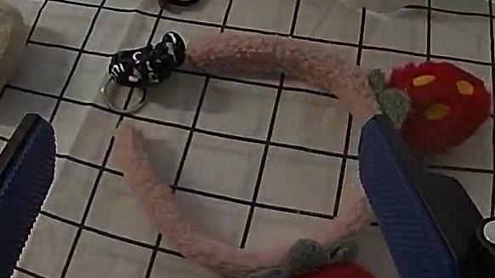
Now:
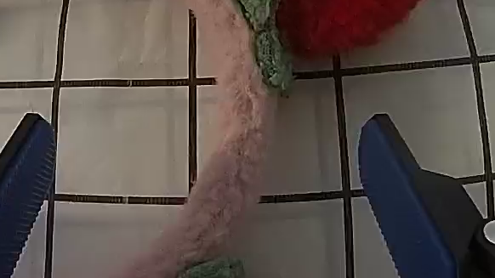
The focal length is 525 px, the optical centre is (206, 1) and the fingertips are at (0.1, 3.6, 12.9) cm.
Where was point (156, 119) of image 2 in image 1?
[323, 172]
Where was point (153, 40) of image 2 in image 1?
[326, 129]
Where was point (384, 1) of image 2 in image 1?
[454, 132]
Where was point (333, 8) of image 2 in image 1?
[429, 131]
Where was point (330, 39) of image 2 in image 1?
[424, 146]
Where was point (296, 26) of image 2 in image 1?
[409, 136]
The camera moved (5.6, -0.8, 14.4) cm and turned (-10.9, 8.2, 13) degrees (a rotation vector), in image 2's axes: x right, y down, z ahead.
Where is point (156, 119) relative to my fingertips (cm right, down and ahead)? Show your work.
Match in image 1: (323, 172)
Lens distortion: too large to triangulate
Estimated depth ≈ 16.7 cm
Right of the camera = (x - centre x) · depth / focal length = (156 - 206) · 16.7 / 525 = -1.6 cm
Down from the camera = (y - centre y) · depth / focal length = (119 - 1) · 16.7 / 525 = 3.8 cm
From the fingertips = (right, down, depth) - fingertips = (-1.6, 3.8, 16.7) - (0.1, 3.6, 12.9) = (-1.7, 0.2, 3.8) cm
Between the fingers? no
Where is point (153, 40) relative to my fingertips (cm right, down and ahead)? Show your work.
Match in image 1: (326, 129)
Lens distortion: too large to triangulate
Estimated depth ≈ 17.8 cm
Right of the camera = (x - centre x) · depth / focal length = (153 - 206) · 17.8 / 525 = -1.8 cm
Down from the camera = (y - centre y) · depth / focal length = (40 - 1) · 17.8 / 525 = 1.3 cm
From the fingertips = (right, down, depth) - fingertips = (-1.8, 1.3, 17.8) - (0.1, 3.6, 12.9) = (-1.9, -2.3, 4.9) cm
Between the fingers? no
